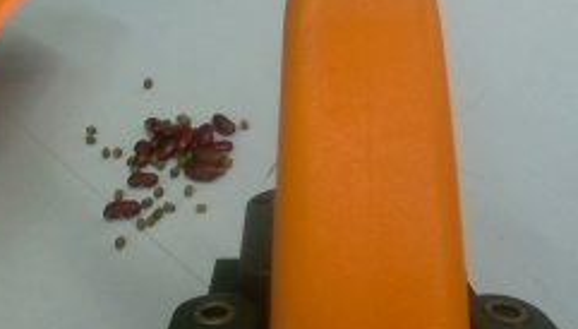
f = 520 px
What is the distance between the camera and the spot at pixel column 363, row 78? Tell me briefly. About 0.081m.
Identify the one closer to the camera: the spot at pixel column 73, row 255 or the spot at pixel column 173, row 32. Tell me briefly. Closer: the spot at pixel column 73, row 255
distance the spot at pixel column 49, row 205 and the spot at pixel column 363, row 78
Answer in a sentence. It's about 0.208m.
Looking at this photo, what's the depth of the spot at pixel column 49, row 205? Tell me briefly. About 0.245m from the camera.
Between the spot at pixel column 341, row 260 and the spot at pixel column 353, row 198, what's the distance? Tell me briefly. Roughly 0.009m.
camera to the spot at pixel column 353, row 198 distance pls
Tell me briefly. Roughly 0.073m from the viewpoint.
